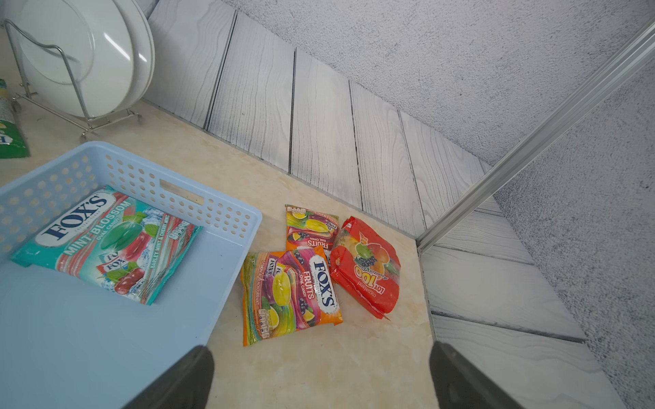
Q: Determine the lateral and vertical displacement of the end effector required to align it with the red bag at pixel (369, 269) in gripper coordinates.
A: 8.3 centimetres right and 18.1 centimetres down.
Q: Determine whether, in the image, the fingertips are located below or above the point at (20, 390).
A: Above.
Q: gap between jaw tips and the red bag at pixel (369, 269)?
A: About 34.2 centimetres.
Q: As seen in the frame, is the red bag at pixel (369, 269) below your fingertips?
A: No.
